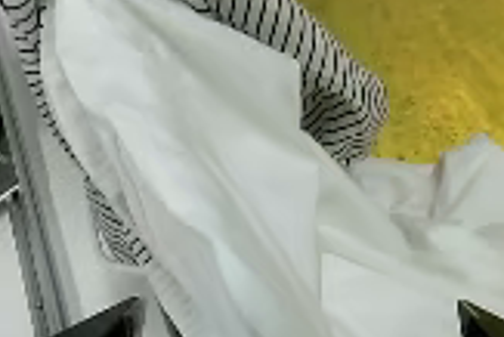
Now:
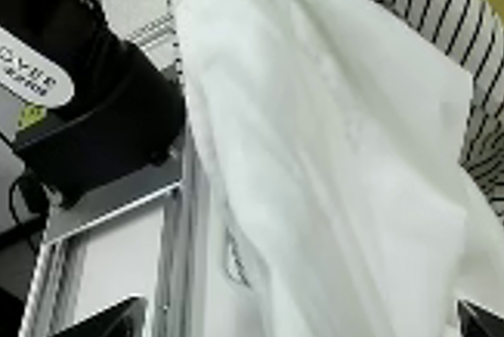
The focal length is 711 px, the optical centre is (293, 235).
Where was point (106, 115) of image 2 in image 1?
out of view
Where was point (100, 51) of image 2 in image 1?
out of view
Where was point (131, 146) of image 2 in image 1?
out of view
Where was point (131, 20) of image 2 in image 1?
out of view
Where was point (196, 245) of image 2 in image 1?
[53, 240]
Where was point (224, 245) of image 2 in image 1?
[82, 234]
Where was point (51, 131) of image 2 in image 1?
out of view
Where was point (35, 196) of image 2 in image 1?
out of view
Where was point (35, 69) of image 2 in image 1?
out of view
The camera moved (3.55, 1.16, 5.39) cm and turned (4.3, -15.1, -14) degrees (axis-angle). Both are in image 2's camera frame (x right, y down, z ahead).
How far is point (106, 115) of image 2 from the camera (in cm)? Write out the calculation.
Match in image 1: out of view, so can't triangulate
Depth ~ 58.2 cm
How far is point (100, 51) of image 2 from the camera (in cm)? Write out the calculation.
Match in image 1: out of view, so can't triangulate
Depth ~ 58.9 cm
